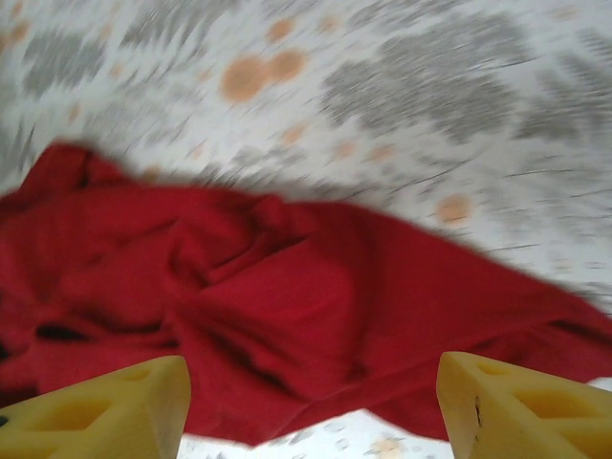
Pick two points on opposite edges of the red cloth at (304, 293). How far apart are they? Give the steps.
Physical size ≈ 15.4 cm
Edge pixels: (282, 433), (319, 204)
Size in the image = √((319 - 282)² + (433 - 204)²) = 232 px
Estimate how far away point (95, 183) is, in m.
0.331
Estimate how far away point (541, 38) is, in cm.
26.2
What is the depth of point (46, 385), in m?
0.263
